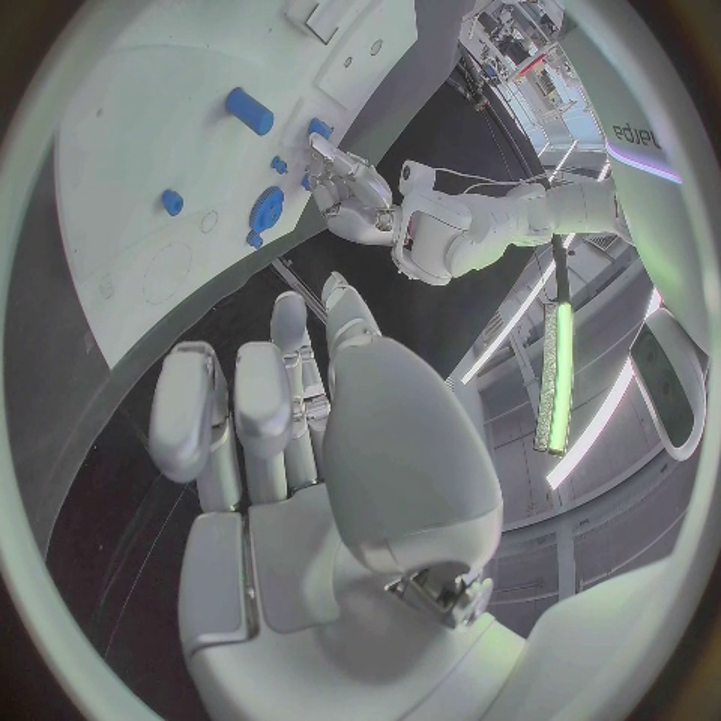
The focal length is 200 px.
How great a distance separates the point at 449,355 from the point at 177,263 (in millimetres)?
1555

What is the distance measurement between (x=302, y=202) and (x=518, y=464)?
11.862 feet

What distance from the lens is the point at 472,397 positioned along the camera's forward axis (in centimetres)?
290.4

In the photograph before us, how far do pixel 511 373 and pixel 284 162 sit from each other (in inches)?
141.72

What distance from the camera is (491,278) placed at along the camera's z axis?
46.71 inches

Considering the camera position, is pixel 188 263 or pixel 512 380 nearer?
pixel 188 263

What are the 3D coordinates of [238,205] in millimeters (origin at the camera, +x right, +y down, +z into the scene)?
(-143, -155, 201)

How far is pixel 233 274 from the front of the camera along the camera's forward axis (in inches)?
12.40

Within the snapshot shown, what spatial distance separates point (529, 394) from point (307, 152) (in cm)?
285.6

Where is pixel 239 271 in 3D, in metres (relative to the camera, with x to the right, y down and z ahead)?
(-0.210, -0.132, 0.328)

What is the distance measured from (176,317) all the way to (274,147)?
220mm

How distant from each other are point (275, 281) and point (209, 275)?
28.00 inches

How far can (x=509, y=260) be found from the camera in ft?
3.68

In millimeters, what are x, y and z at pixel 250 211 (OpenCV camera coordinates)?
(-144, -167, 235)

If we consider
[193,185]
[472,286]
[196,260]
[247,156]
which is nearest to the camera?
[193,185]

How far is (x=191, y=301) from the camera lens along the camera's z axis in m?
0.23

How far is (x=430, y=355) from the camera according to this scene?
142.2 cm

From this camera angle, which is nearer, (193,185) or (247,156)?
(193,185)

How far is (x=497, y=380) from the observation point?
2.88 meters

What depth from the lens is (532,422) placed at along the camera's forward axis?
2.30m

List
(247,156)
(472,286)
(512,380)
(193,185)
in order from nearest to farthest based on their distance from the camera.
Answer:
(193,185)
(247,156)
(472,286)
(512,380)

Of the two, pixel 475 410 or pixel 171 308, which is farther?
pixel 475 410

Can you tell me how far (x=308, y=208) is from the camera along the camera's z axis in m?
0.42
